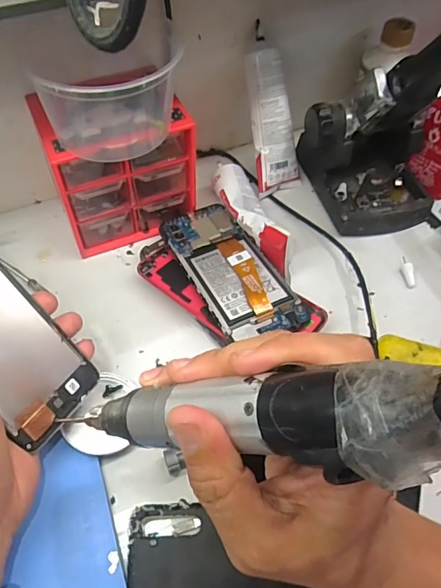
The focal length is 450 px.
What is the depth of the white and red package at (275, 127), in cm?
47.4
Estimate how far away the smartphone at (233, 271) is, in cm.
41.2
